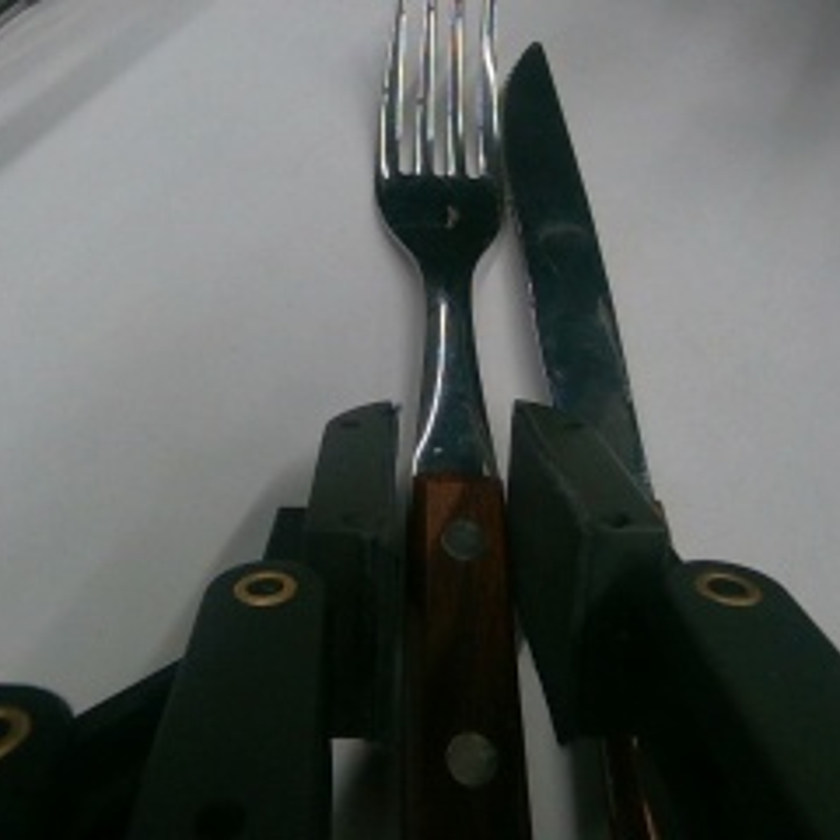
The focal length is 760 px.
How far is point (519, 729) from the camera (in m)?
0.077
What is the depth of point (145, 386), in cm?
12.1
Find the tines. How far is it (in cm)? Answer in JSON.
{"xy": [439, 89], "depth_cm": 15.1}
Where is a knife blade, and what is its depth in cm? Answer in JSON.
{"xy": [561, 278], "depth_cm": 12.9}
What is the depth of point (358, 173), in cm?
14.5
